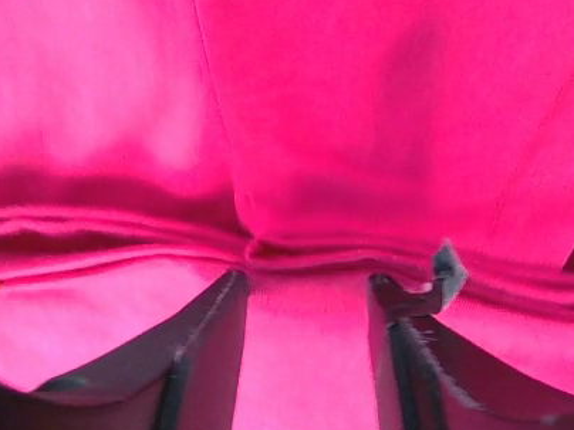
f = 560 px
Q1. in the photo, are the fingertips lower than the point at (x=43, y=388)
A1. No.

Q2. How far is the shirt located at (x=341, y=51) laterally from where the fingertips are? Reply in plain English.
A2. The horizontal offset in the image from the tool tip to the shirt located at (x=341, y=51) is 9 millimeters to the right.

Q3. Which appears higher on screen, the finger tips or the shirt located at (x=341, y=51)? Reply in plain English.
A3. The shirt located at (x=341, y=51) is higher in the photo.

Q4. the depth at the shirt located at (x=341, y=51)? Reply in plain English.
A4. The shirt located at (x=341, y=51) has a depth from the camera of 125 millimeters.

